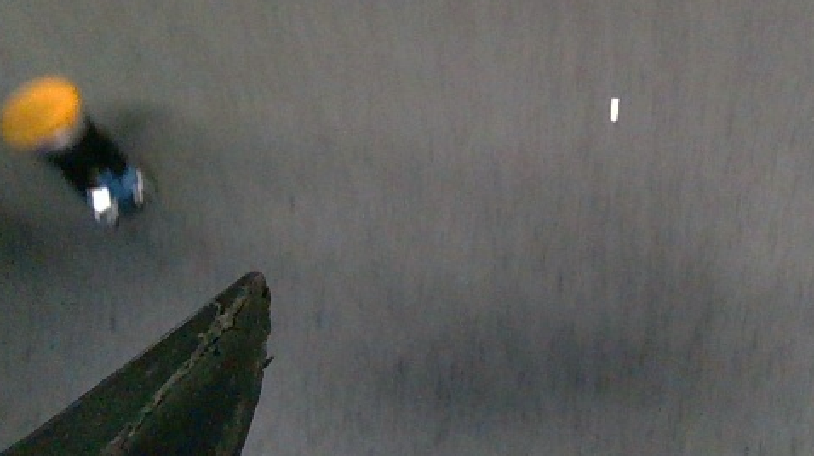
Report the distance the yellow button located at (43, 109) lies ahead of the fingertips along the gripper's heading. 20.8 cm.
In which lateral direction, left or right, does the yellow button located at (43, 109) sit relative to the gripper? Left.
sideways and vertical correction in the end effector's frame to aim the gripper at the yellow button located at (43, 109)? Left: 22.4 cm / down: 7.6 cm.
